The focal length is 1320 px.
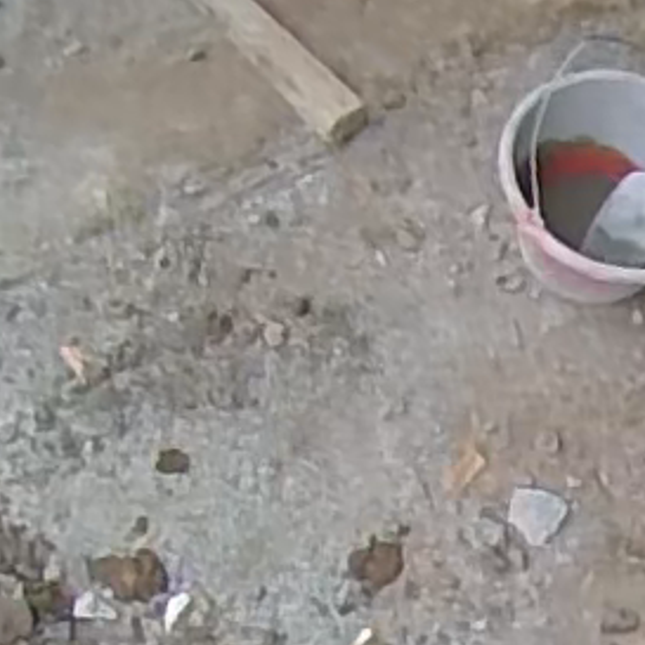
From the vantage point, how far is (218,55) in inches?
61.24

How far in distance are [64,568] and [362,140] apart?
56.6 cm

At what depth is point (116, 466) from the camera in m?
1.342

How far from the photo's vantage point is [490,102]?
1532 millimetres

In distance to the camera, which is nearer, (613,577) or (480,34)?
(613,577)

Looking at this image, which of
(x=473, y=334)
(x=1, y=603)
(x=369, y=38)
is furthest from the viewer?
(x=369, y=38)

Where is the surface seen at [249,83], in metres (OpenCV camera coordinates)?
(-0.083, -0.274, 1.525)

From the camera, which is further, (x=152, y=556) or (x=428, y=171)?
(x=428, y=171)

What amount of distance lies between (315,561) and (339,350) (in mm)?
229

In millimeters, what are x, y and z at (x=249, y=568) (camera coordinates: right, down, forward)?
(-70, 239, 1299)

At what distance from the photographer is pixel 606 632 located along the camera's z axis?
124.5cm

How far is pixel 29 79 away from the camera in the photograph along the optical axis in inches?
61.44

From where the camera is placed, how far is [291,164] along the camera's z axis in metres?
1.486

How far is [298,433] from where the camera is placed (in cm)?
136.0

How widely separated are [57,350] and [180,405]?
14.4cm

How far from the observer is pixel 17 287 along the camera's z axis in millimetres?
1431

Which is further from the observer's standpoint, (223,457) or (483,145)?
(483,145)

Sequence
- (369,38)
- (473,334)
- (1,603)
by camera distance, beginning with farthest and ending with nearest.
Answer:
1. (369,38)
2. (473,334)
3. (1,603)

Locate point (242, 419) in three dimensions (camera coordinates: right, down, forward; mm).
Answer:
(-81, 99, 1369)

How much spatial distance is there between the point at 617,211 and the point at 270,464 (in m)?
0.452

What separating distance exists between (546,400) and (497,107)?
371 millimetres

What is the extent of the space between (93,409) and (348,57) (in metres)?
0.504

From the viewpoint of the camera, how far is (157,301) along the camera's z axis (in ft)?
4.693
